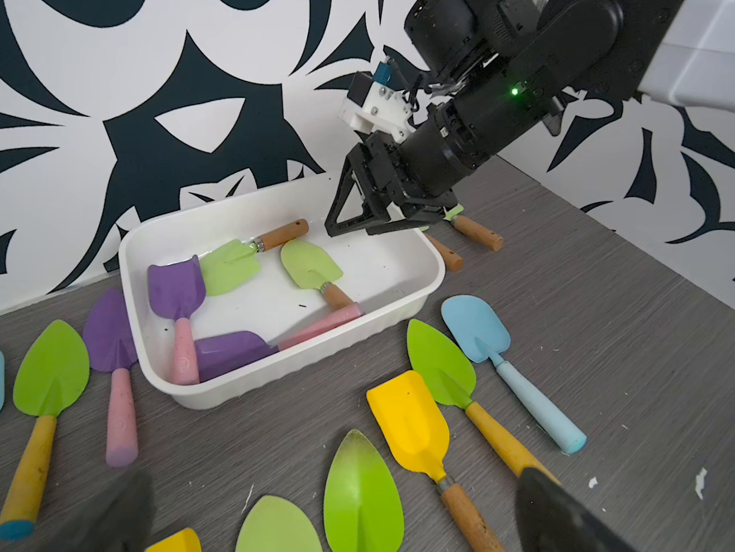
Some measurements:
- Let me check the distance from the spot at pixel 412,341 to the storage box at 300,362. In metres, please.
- about 0.150 m
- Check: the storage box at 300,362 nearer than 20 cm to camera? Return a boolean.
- false
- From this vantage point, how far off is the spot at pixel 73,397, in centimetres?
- about 36.0 cm
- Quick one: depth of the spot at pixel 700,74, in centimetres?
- about 22.6 cm
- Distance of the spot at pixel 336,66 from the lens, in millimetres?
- about 565 mm
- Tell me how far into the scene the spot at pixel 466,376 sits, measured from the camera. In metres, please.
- about 0.453 m
